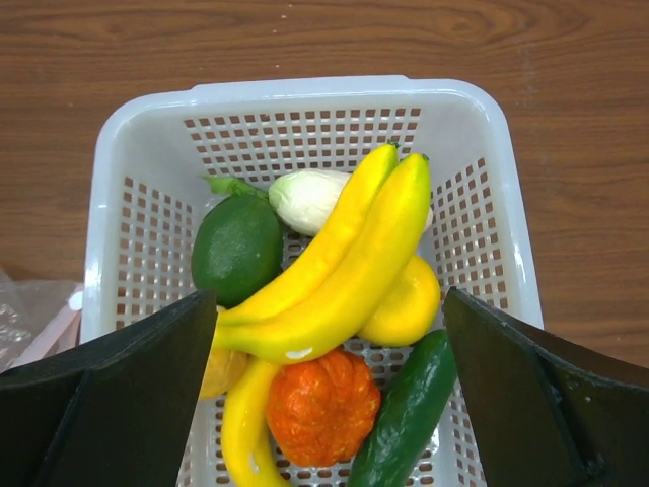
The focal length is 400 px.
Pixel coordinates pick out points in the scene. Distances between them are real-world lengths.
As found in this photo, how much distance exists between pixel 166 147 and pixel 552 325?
1.108ft

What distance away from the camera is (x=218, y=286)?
0.277 meters

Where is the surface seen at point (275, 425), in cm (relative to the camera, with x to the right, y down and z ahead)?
(-3.7, 11.3, 25.6)

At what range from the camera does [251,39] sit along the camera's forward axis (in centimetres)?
38.5

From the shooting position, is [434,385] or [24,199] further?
[24,199]

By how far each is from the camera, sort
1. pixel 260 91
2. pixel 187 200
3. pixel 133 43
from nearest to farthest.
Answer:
pixel 260 91 → pixel 187 200 → pixel 133 43

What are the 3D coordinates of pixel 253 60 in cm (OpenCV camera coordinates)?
(-7.7, -18.2, 38.1)

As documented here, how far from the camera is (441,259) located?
12.62 inches

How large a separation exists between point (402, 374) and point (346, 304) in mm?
82

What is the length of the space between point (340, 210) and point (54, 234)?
10.44 inches

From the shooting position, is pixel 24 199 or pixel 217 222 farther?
pixel 24 199

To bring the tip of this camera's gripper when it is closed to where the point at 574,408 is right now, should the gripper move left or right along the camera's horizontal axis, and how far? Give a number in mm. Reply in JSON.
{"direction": "right", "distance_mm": 44}

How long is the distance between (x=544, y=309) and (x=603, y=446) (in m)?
0.308

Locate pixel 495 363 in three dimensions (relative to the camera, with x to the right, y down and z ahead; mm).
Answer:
(42, 30, 103)

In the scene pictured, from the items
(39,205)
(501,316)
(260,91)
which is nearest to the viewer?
(501,316)

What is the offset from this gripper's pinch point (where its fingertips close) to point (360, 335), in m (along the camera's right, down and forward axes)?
(0.021, 0.043, 0.137)

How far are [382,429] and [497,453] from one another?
0.183m

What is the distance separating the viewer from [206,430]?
312 mm

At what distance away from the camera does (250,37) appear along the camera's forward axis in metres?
0.386

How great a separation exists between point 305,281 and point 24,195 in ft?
0.933

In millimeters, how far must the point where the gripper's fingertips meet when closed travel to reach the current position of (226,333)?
125

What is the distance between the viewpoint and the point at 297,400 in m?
0.248

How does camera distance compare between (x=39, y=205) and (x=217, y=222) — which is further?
(x=39, y=205)

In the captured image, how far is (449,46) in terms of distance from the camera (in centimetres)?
38.5

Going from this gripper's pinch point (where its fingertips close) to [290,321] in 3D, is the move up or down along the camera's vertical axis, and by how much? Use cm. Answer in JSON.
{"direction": "down", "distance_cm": 2.6}

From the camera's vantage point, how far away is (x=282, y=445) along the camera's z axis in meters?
0.256

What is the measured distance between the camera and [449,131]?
0.279m
